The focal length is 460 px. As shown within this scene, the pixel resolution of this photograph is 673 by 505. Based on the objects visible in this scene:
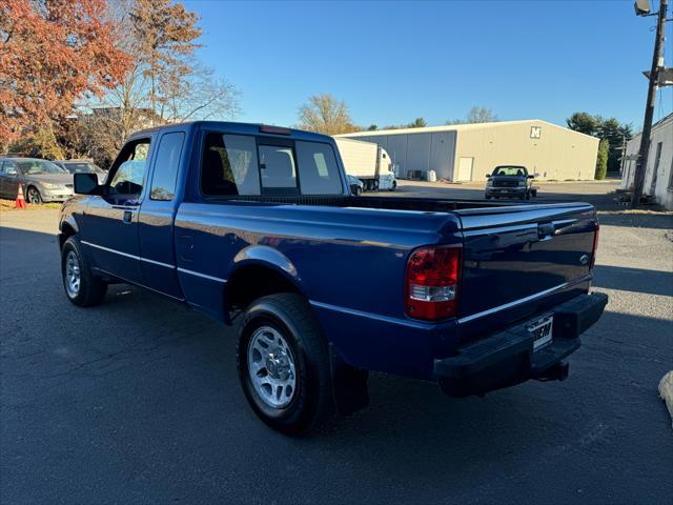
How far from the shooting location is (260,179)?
411 centimetres

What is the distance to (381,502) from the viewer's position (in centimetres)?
240

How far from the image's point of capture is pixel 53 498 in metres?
2.42

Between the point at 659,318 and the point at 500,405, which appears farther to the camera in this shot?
the point at 659,318

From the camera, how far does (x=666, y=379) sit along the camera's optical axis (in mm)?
3521

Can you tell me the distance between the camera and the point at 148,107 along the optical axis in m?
25.9

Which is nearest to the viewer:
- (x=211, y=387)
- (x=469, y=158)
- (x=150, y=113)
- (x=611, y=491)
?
(x=611, y=491)

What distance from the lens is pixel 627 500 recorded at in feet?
7.91

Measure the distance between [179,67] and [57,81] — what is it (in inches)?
402

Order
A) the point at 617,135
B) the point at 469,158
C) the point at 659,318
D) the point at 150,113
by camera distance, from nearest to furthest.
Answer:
the point at 659,318 < the point at 150,113 < the point at 469,158 < the point at 617,135

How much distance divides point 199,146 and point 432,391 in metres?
2.68

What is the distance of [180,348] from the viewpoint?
4.43m

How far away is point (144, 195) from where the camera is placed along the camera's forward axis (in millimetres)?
4156

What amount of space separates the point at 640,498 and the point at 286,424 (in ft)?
6.51

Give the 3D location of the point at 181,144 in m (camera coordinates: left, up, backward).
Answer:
(1.28, 0.89, -3.82)

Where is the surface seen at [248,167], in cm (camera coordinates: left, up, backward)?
(76, 74, -404)

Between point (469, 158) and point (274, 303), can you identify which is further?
point (469, 158)

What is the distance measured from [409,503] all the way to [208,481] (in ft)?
3.59

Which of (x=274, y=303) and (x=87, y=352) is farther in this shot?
(x=87, y=352)

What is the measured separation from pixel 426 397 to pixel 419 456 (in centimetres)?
78

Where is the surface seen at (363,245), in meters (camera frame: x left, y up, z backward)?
(-0.14, 0.04, -2.40)

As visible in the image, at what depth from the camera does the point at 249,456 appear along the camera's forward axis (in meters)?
2.80

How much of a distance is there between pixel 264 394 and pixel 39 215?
49.1 feet
